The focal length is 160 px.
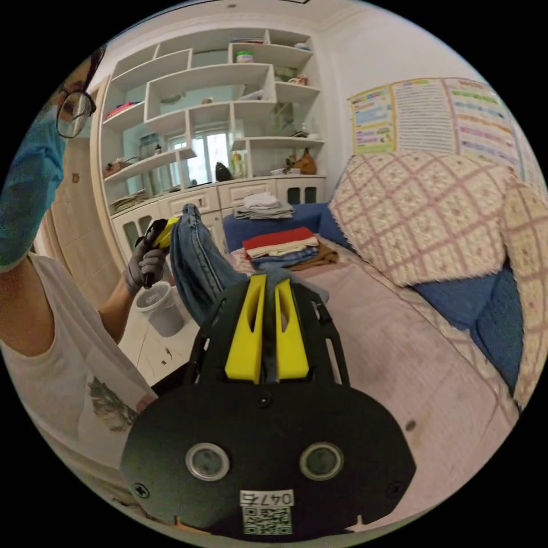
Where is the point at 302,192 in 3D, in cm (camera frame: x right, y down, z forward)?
(28.6, -81.9, 141.0)

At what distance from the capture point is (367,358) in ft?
1.165

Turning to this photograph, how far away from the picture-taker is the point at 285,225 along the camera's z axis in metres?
1.061

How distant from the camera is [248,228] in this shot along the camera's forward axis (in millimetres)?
1004

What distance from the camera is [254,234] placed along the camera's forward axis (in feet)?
3.380

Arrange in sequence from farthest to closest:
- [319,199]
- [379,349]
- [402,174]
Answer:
[319,199], [402,174], [379,349]

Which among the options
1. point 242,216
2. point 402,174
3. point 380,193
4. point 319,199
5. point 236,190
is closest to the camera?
point 402,174

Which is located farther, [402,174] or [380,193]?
[380,193]

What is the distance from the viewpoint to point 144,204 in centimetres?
101.0

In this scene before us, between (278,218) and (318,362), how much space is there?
1.062 meters

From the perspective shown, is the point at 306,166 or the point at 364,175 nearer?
the point at 364,175

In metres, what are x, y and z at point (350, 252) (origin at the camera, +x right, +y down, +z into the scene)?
(0.454, -0.152, 0.872)

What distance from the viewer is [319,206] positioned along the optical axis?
113.5cm

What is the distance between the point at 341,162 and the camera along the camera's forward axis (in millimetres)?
1237

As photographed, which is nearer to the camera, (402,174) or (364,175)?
(402,174)

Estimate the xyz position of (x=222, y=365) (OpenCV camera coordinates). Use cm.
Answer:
(-2.2, 3.7, 6.1)

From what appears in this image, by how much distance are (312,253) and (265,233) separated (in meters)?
0.380

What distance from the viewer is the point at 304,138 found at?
1.172m

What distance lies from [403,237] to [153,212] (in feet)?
5.548

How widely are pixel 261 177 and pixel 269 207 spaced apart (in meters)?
0.460

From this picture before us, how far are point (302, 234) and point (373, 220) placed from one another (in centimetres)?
40.2

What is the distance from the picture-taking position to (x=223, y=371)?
0.060m

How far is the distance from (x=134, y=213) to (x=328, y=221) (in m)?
1.566
